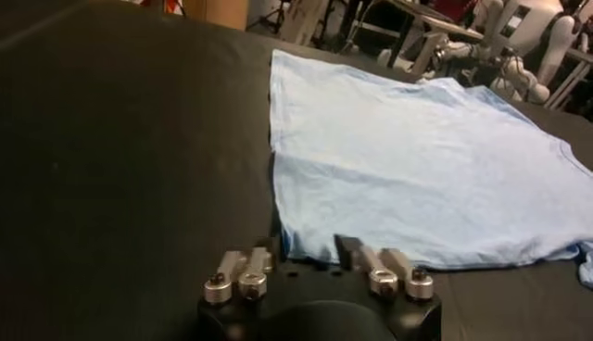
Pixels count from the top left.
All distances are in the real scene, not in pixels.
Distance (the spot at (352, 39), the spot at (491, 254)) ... 402.0 cm
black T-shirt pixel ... Not in this picture
